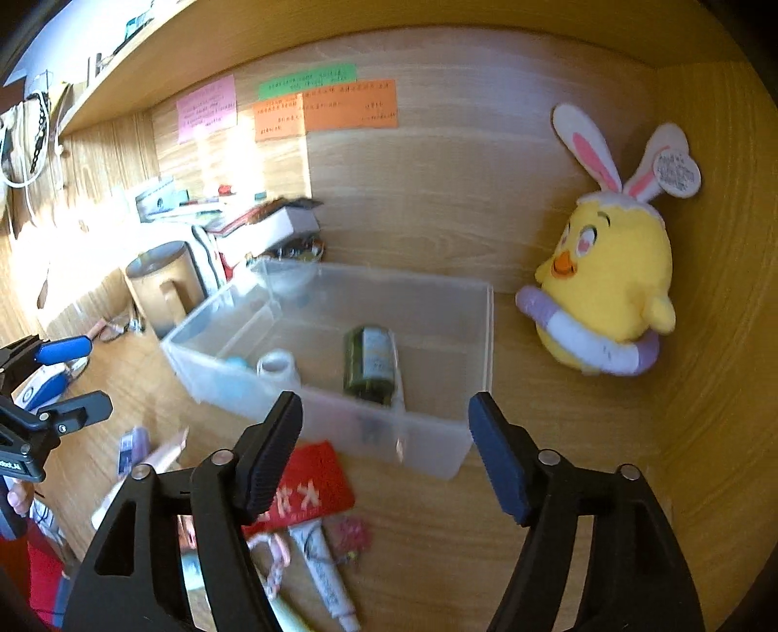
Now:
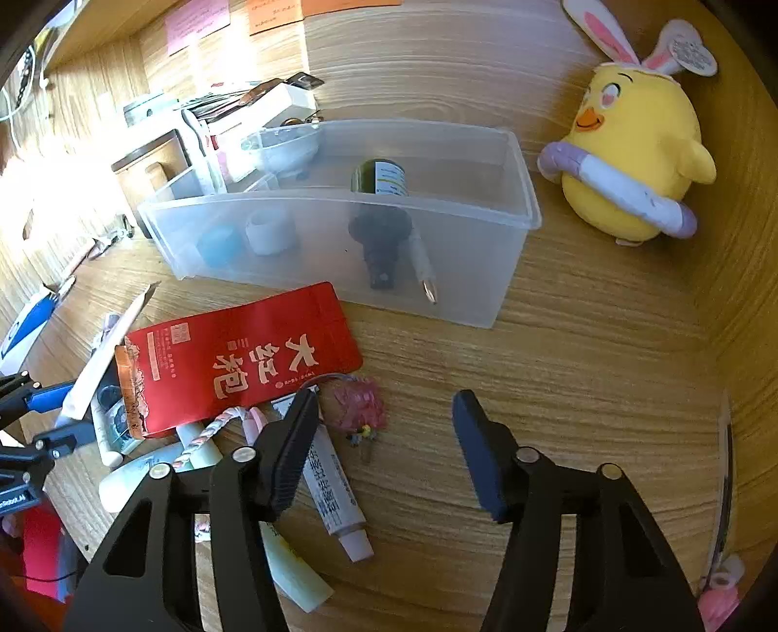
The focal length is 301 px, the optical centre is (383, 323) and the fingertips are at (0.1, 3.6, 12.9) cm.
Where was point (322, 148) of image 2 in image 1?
[321, 277]
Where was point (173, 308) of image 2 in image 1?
[197, 434]
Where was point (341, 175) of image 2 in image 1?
[336, 309]
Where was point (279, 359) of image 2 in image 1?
[293, 498]
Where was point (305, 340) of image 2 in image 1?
[311, 486]
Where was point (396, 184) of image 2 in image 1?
[381, 354]
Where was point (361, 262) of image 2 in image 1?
[354, 421]
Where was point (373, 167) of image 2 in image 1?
[365, 334]
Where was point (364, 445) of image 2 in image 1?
[356, 561]
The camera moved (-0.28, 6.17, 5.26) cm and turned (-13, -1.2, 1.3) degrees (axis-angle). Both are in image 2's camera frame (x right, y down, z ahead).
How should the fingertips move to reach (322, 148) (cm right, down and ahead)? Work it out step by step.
Same point in image 1: (321, 277)
Lens distortion: too large to triangulate
Depth by eye ≈ 25.5 cm
Right of the camera ≈ -5.9 cm
Down from the camera ≈ -17.1 cm
Offset = (right, down, depth) - fingertips = (-5.9, -17.1, 25.5) - (0.1, 3.6, 12.9) = (-6.0, -20.7, 12.6) cm
Between the fingers? no
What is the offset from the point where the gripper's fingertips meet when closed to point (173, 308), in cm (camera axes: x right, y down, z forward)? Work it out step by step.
Same point in image 1: (197, 434)
Lens distortion: too large to triangulate
Depth by eye ≈ 19.5 cm
Right of the camera ≈ -16.5 cm
Down from the camera ≈ -1.1 cm
Offset = (right, down, depth) - fingertips = (-16.5, -1.1, 19.5) - (0.1, 3.6, 12.9) = (-16.6, -4.7, 6.6) cm
Between the fingers? no
